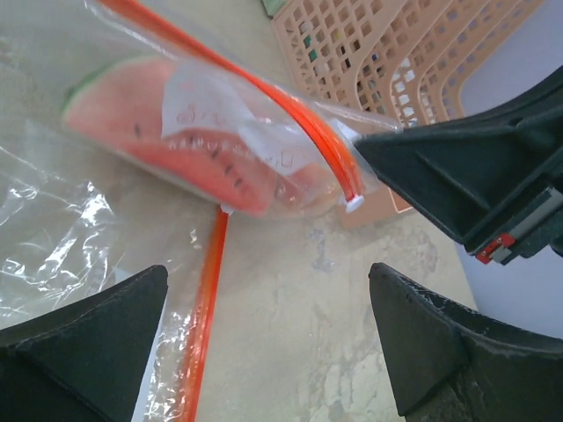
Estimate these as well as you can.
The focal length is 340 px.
- For this image, determine the depth of the spot at pixel (82, 69). Reply in plain English.
- Seen from the camera, the spot at pixel (82, 69) lies at a depth of 30.9 centimetres.
- For this image, determine the depth of the spot at pixel (254, 33). Reply in plain English.
- Seen from the camera, the spot at pixel (254, 33) lies at a depth of 46.5 centimetres.
- For this image, determine the depth of the spot at pixel (307, 74). Reply in plain English.
- Seen from the camera, the spot at pixel (307, 74) lies at a depth of 46.5 centimetres.
- For this image, determine the depth of the spot at pixel (131, 374). Reply in plain English.
- Seen from the camera, the spot at pixel (131, 374) lies at a depth of 11.2 centimetres.
- For this image, determine the depth of the spot at pixel (262, 315). Reply in plain English.
- Seen from the camera, the spot at pixel (262, 315) lies at a depth of 35.7 centimetres.
- For this image, determine the depth of the spot at pixel (426, 361). Reply in plain English.
- Seen from the camera, the spot at pixel (426, 361) lies at a depth of 9.2 centimetres.
- Range to the spot at pixel (102, 156)? Reply in plain English.
- From the viewpoint of this photo, the spot at pixel (102, 156) is 30.0 centimetres away.
- Estimate how far the spot at pixel (426, 361) lies from the spot at pixel (102, 156) in the physical scene. Reply in plain English.
- The Euclidean distance from the spot at pixel (102, 156) to the spot at pixel (426, 361) measures 30.3 centimetres.
